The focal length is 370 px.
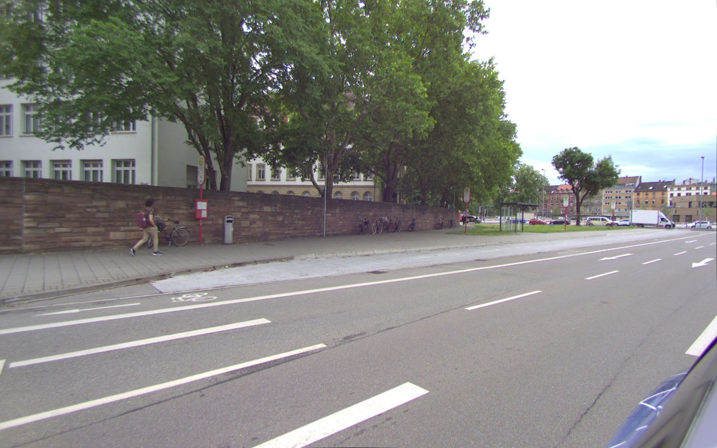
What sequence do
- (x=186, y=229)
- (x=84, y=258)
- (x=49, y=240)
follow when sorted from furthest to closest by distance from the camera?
(x=186, y=229) > (x=49, y=240) > (x=84, y=258)

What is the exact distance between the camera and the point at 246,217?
1725cm

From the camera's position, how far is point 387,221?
27.5 metres

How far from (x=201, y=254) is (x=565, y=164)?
178 ft

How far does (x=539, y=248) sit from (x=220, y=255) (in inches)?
654

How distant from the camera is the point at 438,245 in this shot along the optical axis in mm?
18691

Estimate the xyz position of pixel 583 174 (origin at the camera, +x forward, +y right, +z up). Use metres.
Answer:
(50.63, 31.43, 5.99)

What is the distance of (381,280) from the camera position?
31.1ft

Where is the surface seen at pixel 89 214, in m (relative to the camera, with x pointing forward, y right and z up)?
(12.50, -8.89, 0.15)

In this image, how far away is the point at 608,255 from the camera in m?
16.6

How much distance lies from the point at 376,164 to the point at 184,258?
25.6m

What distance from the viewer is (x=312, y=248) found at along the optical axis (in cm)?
1527

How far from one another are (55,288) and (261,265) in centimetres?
534

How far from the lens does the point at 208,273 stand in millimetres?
9956

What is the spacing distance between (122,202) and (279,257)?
601 centimetres

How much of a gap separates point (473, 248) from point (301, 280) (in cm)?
1258

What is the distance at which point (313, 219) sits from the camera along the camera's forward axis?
20.8m

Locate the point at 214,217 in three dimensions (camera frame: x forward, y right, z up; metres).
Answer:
(15.98, -6.00, 0.09)

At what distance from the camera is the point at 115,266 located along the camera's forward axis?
9.84 meters

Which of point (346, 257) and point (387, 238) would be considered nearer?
point (346, 257)

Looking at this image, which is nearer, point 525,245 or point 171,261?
point 171,261

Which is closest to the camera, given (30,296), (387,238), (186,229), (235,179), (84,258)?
(30,296)

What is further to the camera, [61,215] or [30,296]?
[61,215]
